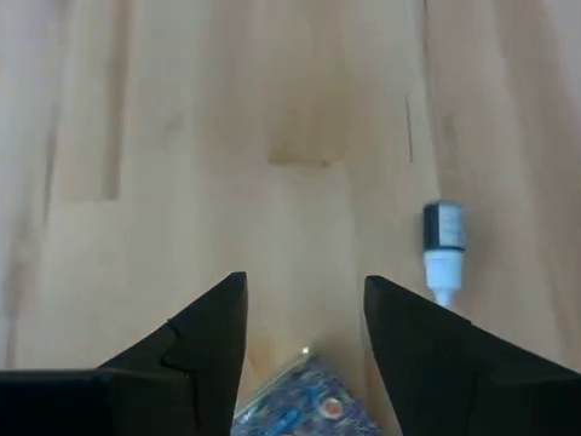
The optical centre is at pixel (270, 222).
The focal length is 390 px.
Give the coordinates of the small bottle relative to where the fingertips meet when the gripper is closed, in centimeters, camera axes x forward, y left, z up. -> (7.5, -7.1, 1.4)
